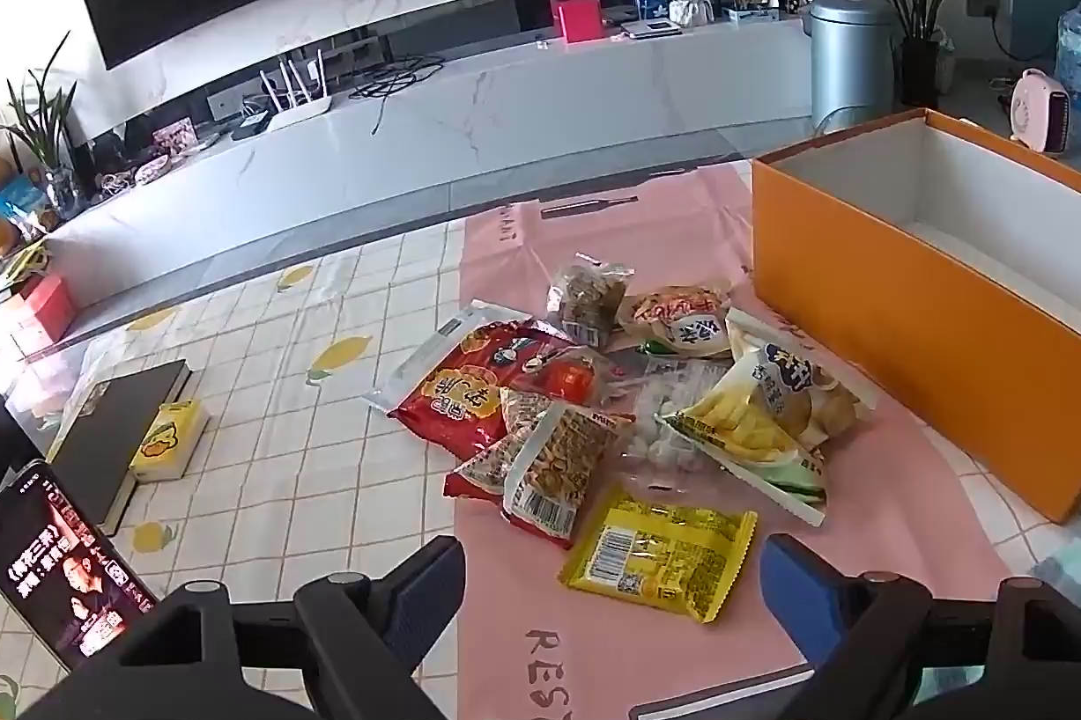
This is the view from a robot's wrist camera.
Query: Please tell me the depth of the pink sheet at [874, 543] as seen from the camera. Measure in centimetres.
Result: Around 32.8 centimetres.
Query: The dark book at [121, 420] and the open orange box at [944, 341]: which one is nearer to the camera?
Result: Should be the open orange box.
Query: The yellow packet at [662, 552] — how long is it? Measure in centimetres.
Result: I'd put the yellow packet at [662, 552] at 8.9 centimetres.
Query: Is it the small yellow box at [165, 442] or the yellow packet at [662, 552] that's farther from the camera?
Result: It would be the small yellow box.
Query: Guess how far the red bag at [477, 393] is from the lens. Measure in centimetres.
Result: It's about 42.8 centimetres away.
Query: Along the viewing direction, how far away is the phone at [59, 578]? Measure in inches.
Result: Looks like 9.5 inches.
